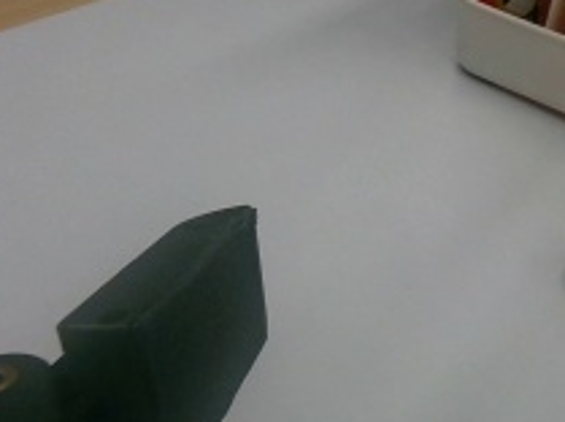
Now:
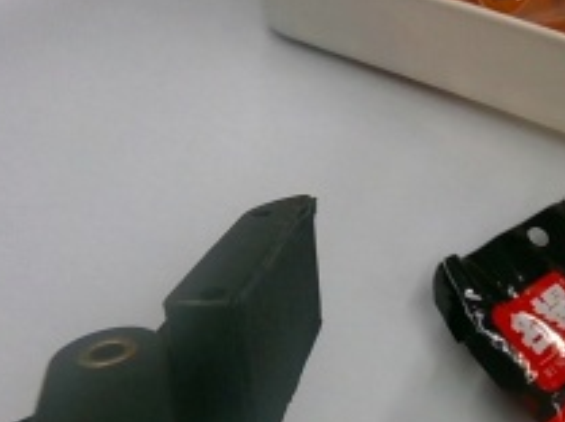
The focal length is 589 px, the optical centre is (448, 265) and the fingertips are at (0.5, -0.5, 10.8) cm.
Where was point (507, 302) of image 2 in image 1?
out of view
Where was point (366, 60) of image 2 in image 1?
[535, 99]
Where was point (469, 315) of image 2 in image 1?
out of view
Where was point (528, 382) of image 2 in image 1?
out of view
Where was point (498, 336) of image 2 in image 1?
out of view
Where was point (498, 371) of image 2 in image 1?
out of view
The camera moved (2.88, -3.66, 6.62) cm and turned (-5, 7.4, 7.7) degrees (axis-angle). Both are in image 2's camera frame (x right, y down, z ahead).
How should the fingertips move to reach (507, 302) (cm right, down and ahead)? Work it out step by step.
Match in image 1: out of view, so can't triangulate
Depth by eye ≈ 19.7 cm
Right of the camera = (x − centre x) × depth ÷ focal length = (507 − 448) × 19.7 ÷ 589 = 2.0 cm
Down from the camera = (y − centre y) × depth ÷ focal length = (302 − 265) × 19.7 ÷ 589 = 1.2 cm
From the fingertips = (right, down, depth) − fingertips = (2.0, 1.2, 19.7) − (0.5, -0.5, 10.8) = (1.5, 1.7, 8.9) cm
Between the fingers? no
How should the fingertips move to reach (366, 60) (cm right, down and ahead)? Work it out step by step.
Match in image 1: (535, 99)
Lens distortion: small
With the camera's turn undone = (535, 99) rotated by (5, -7.4, -7.7) degrees = (433, 38)
Parallax in x = 433 − 366 = 67 px
Pixels from centre = 433 − 448 = -15 px
Depth = (focal length × move right − pixels from centre × move ahead) ÷ parallax = (589 × 2.88 − (-15) × 6.62) ÷ 67 = (1696.32 − (-99.3)) ÷ 67 = 1795.62 ÷ 67 = 26.8 cm
Right of the camera = (x − centre x) × depth ÷ focal length = (366 − 448) × 26.8 ÷ 589 = -3.7 cm
Down from the camera = (y − centre y) × depth ÷ focal length = (60 − 265) × 26.8 ÷ 589 = -9.3 cm
From the fingertips = (right, down, depth) − fingertips = (-3.7, -9.3, 26.8) − (0.5, -0.5, 10.8) = (-4.2, -8.8, 16.0) cm
Between the fingers? no
